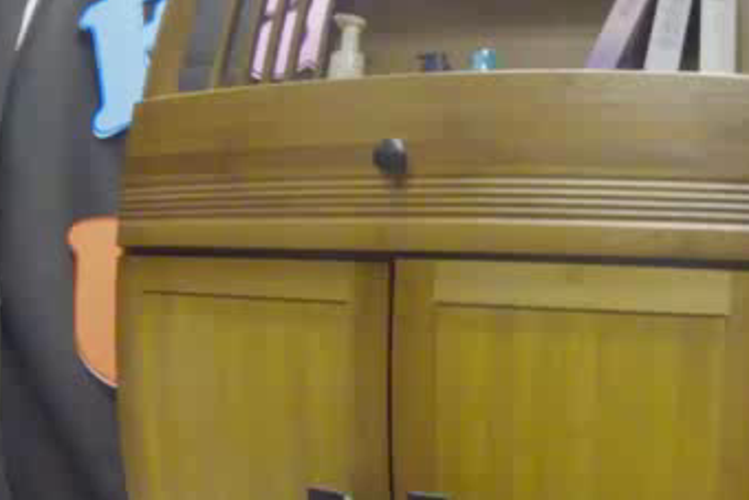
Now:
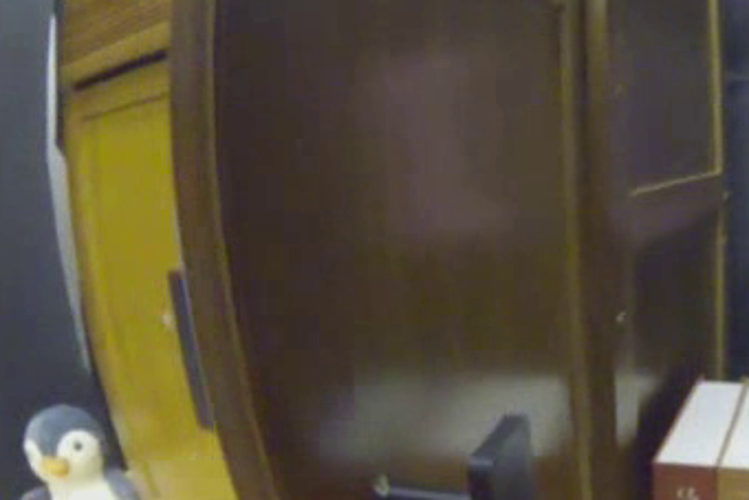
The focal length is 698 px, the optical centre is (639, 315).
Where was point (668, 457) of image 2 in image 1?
out of view
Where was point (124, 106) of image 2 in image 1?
[219, 291]
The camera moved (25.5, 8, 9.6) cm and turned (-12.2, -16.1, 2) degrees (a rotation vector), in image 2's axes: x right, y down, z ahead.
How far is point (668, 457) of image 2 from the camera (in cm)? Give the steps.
Same point in image 1: out of view, so can't triangulate
Depth ≈ 43.4 cm
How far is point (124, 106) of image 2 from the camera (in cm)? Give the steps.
Same point in image 1: (219, 291)
Lens distortion: too large to triangulate
Depth ≈ 46.5 cm
